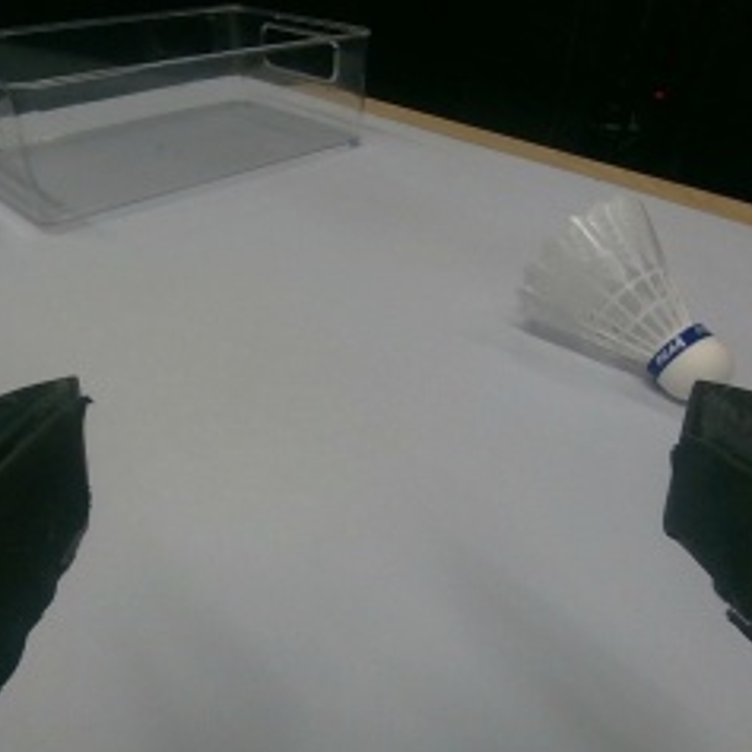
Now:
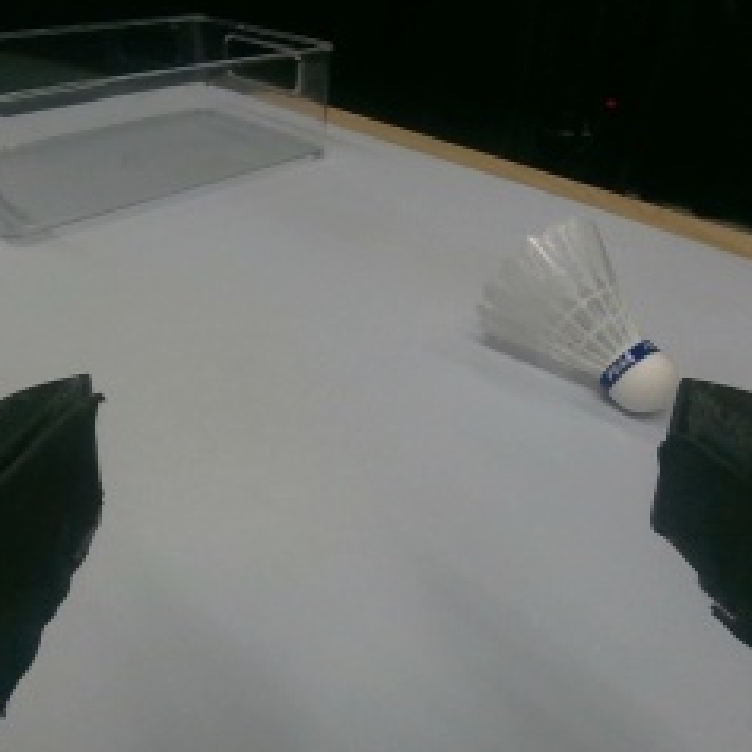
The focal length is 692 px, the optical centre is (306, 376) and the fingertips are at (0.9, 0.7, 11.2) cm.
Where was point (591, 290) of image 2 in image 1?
[639, 272]
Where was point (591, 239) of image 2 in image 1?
[639, 218]
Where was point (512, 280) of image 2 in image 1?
[554, 262]
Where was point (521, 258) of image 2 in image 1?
[564, 239]
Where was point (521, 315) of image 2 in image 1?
[564, 299]
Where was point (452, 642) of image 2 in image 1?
[475, 637]
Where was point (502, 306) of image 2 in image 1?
[544, 290]
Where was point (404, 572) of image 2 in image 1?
[428, 564]
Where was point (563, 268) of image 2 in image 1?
[608, 248]
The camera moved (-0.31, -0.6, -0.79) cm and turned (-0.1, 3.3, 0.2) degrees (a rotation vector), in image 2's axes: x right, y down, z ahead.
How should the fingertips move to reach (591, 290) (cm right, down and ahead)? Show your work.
Match in image 1: (639, 272)
Lens distortion: small
Without the rotation = (639, 272) rotated by (0.1, -3.3, -0.2) degrees = (591, 272)
Shift in y = 272 - 290 = -18 px
Pixels from centre = 272 - 376 = -104 px
Depth = (focal length × move down - pixels from centre × move ahead) / shift = (692 × (-0.6) - (-104) × (-0.79)) / (-18) = (-415.2 - 82.16) / (-18) = -497.36 / (-18) = 27.6 cm
Right of the camera = (x - centre x) × depth / focal length = (591 - 306) × 27.6 / 692 = 11.4 cm
Down from the camera = (y - centre y) × depth / focal length = (290 - 376) × 27.6 / 692 = -3.4 cm
Offset = (right, down, depth) - fingertips = (11.4, -3.4, 27.6) - (0.9, 0.7, 11.2) = (10.5, -4.1, 16.4) cm
Would the fingertips close on that exact spot? no
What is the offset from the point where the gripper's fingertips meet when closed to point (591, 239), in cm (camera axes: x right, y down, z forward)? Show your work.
Match in image 1: (639, 218)
Lens distortion: small
Without the rotation = (639, 218) rotated by (0.1, -3.3, -0.2) degrees = (591, 220)
Shift in y = 220 - 239 = -19 px
Pixels from centre = 220 - 376 = -156 px
Depth = (focal length × move down - pixels from centre × move ahead) / shift = (692 × (-0.6) - (-156) × (-0.79)) / (-19) = (-415.2 - 123.24) / (-19) = -538.44 / (-19) = 28.3 cm
Right of the camera = (x - centre x) × depth / focal length = (591 - 306) × 28.3 / 692 = 11.7 cm
Down from the camera = (y - centre y) × depth / focal length = (239 - 376) × 28.3 / 692 = -5.6 cm
Offset = (right, down, depth) - fingertips = (11.7, -5.6, 28.3) - (0.9, 0.7, 11.2) = (10.8, -6.3, 17.1) cm
Would the fingertips close on that exact spot? no
